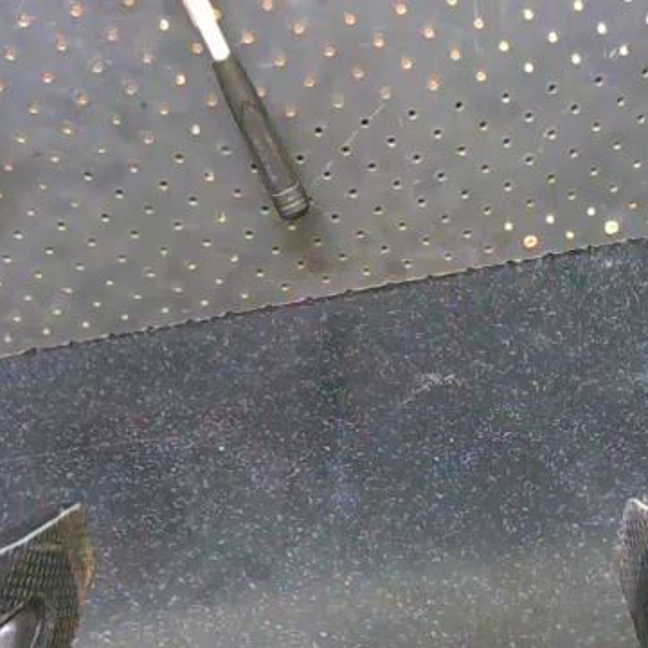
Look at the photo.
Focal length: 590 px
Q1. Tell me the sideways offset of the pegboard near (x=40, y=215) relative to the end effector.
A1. left: 18.4 cm

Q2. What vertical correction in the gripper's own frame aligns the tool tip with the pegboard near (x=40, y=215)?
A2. down: 2.7 cm

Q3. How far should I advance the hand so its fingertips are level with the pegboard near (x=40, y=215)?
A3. 24.8 cm

